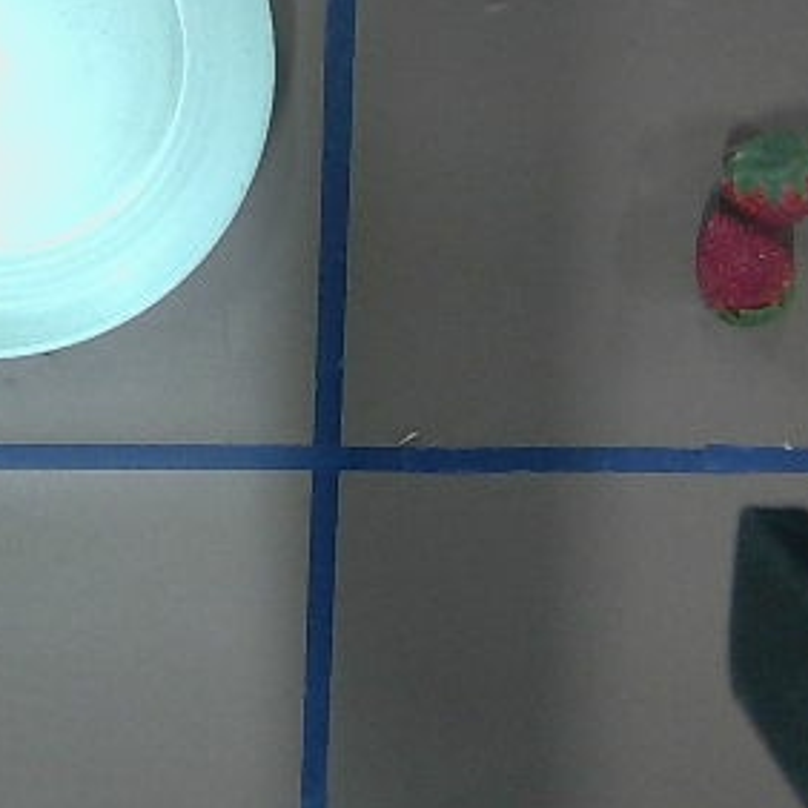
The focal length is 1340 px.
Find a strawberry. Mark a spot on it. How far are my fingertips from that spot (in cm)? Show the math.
Where the fingertips would meet: pixel (328, 538), depth ≈ 15.9 cm
Strawberry: pixel (772, 181), depth ≈ 43.2 cm
Ahead = object depth − fingertip depth = 43.2 − 15.9 = 27.3 cm
Right of the fingertips ≈ 16.3 cm
Down from the fingertips ≈ -4.9 cm
Total distance = √(ahead² + right² + down²) = √(27.3² + 16.3² + (-4.9)²) = 32.2 cm
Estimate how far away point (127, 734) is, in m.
0.522
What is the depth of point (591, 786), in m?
0.528
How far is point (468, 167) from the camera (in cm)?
45.8
